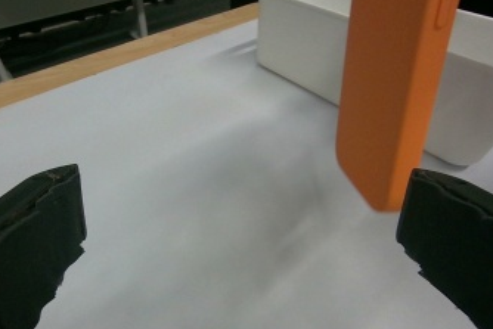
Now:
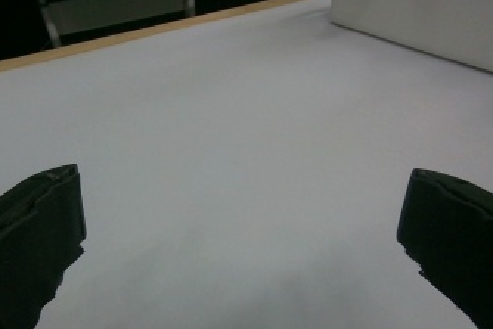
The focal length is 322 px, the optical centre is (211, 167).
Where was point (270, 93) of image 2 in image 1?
[170, 193]
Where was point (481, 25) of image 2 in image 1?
hidden
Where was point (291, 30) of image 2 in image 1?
[213, 77]
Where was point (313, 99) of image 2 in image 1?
[219, 202]
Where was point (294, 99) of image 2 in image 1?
[196, 203]
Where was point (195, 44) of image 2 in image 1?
[98, 106]
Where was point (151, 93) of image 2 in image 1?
hidden
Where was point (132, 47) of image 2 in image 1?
[21, 113]
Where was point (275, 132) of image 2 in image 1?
[164, 266]
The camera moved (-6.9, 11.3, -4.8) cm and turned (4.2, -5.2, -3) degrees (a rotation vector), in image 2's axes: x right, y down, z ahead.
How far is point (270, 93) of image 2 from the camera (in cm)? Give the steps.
Same point in image 1: (170, 193)
Lens distortion: small
Corrected for the turn = (170, 193) rotated by (-4.2, 5.2, 3) degrees = (197, 215)
Parallax in y = 215 − 93 = 122 px
Pixels from centre = 215 − 167 = 48 px
Depth = (focal length × move down − pixels from centre × move ahead) ÷ parallax = (322 × 11.3 − 48 × (-4.8)) ÷ 122 = (3638.6 − (-230.4)) ÷ 122 = 3869 ÷ 122 = 31.7 cm
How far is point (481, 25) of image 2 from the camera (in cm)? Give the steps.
Same point in image 1: hidden, so can't triangulate
Depth by eye ≈ 32.0 cm
